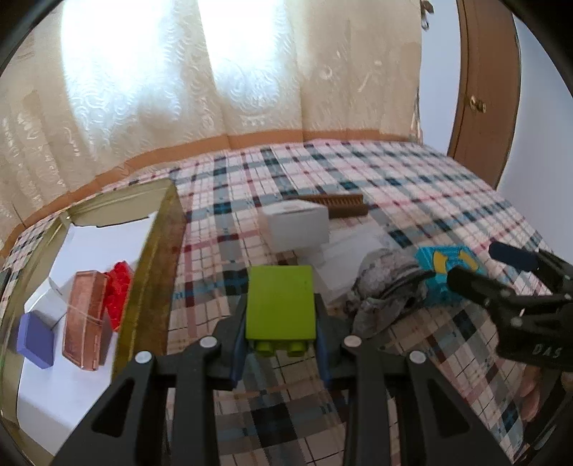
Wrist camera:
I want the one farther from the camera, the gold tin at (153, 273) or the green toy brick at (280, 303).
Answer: the gold tin
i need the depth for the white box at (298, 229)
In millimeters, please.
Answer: ~140 mm
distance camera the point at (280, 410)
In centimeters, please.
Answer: ~10.1 cm
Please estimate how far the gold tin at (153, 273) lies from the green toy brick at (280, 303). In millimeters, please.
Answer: ~95 mm
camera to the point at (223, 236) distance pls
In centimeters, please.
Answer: ~21.0 cm
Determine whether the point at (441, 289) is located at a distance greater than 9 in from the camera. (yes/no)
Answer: no
